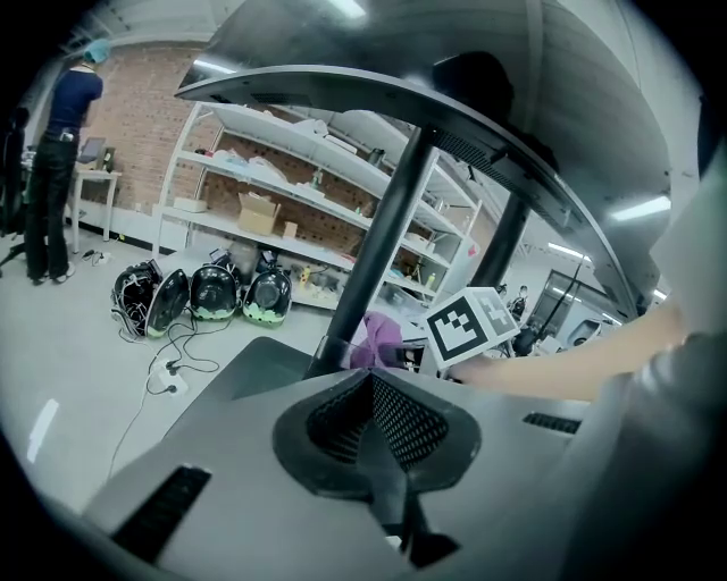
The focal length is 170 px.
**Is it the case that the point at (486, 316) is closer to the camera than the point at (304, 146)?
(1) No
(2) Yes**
(2)

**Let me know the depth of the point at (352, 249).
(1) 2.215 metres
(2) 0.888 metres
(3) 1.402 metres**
(1)

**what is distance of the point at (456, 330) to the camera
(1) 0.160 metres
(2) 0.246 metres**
(1)

